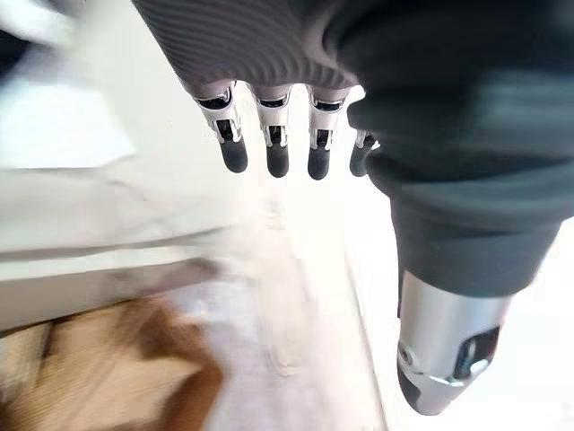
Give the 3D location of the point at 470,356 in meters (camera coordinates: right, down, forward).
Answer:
(0.044, 0.031, 0.071)

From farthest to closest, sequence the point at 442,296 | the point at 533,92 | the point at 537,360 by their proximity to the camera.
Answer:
the point at 537,360
the point at 442,296
the point at 533,92

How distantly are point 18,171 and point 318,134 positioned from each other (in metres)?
0.276

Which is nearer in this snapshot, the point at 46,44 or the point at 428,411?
the point at 428,411

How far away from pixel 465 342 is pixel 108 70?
389 millimetres

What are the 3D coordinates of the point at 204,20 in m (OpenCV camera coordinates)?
(-0.021, -0.050, 0.067)

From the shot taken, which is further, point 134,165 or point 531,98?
point 134,165

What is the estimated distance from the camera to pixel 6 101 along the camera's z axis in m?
0.228

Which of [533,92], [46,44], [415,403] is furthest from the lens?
[46,44]

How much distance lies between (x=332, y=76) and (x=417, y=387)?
0.314ft

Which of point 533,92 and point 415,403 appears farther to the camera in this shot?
point 415,403

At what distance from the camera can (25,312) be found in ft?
1.216

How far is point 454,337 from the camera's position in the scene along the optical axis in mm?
69

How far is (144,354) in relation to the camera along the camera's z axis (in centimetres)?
59.6

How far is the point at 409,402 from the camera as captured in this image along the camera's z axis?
95mm

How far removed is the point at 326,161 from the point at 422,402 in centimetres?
12.4

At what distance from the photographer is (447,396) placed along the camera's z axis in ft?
0.267

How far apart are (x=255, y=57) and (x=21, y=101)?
0.905 ft

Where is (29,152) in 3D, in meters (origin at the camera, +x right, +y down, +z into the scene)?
(-0.233, -0.071, 0.248)

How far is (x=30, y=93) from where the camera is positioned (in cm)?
23.9

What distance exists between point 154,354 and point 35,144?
1.639 ft

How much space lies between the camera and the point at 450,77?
0.048m

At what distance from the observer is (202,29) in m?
0.070
